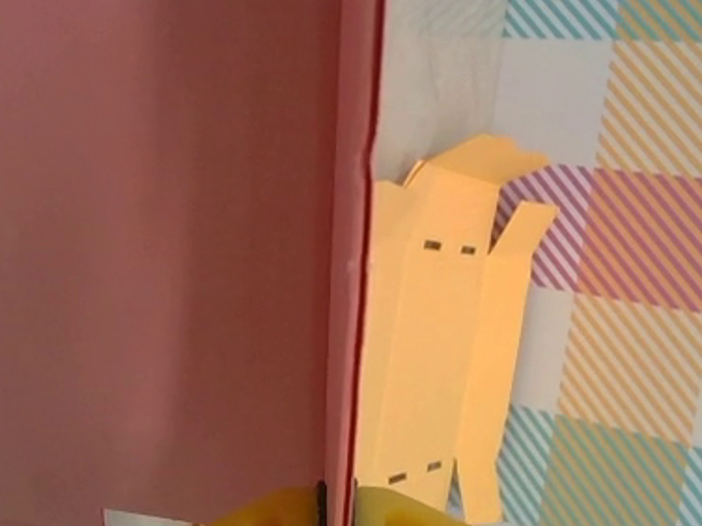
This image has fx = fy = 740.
<question>Checking: how far is the spot at pixel (221, 23) from my camera right now (cm)?</question>
<answer>10.5 centimetres</answer>
<question>How distant is the spot at pixel (618, 310) from the spot at pixel (60, 32) (cm)?</question>
<answer>46.5 centimetres</answer>
<question>Estimate depth: the spot at pixel (60, 32). I need it in cm.</question>
<answer>10.8 centimetres</answer>
<question>distance from the spot at pixel (221, 23) to the spot at pixel (686, 2) (cm)?</question>
<answer>46.9 centimetres</answer>
<question>Judging from the image, how far is the spot at pixel (475, 364) from the spot at pixel (471, 467) (cm)?</question>
<answer>7.2 centimetres</answer>
<question>How far is the spot at pixel (475, 364) from me, looking through this camera (cm)?</question>
<answer>51.0 centimetres</answer>
<question>Give me the depth of the spot at pixel (105, 493). I need it in cm.</question>
<answer>12.1 centimetres</answer>
<question>Tell me how far into the scene the spot at pixel (686, 2) sits, measured from the camera. I need it in cm.</question>
<answer>48.5 centimetres</answer>
